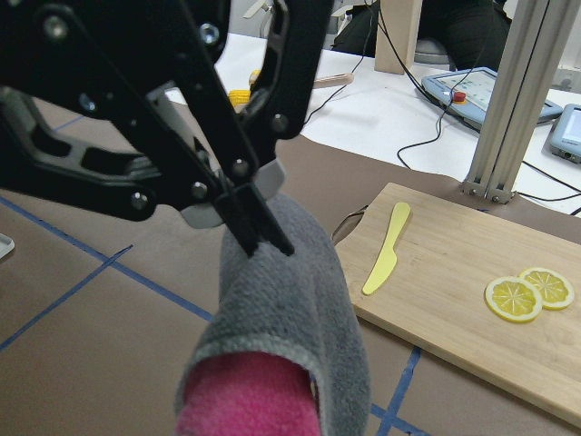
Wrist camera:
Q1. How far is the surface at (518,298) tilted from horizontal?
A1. Around 7°.

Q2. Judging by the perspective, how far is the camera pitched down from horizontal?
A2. Around 41°.

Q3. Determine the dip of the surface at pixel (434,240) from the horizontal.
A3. Around 0°.

